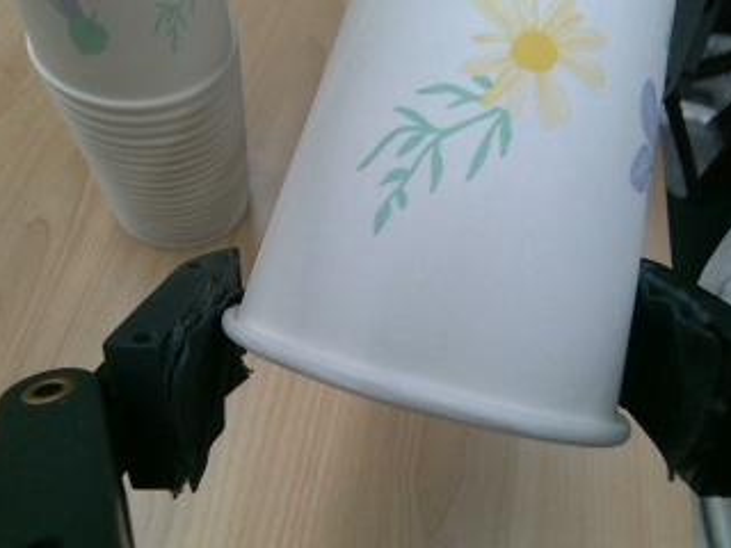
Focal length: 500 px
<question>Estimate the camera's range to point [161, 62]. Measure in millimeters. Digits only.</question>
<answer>160</answer>
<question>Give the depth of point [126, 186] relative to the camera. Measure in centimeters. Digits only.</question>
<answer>21.4</answer>
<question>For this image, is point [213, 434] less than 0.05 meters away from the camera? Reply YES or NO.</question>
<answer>NO</answer>
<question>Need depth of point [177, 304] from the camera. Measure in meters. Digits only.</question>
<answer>0.078</answer>
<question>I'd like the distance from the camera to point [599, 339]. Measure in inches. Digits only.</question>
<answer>2.8</answer>
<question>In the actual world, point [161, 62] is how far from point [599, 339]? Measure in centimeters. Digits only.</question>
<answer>15.5</answer>
